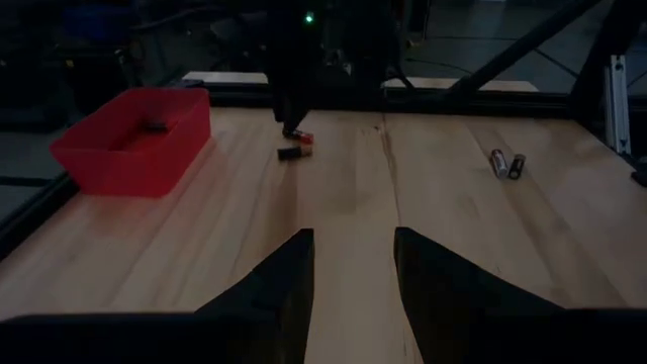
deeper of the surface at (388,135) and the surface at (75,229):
surface at (388,135)
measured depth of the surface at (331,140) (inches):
19.7
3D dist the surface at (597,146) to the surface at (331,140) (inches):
16.0
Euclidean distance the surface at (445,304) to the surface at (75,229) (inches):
15.9
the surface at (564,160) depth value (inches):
18.1
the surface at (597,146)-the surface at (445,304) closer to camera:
surface at (445,304)
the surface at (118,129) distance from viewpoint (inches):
18.4
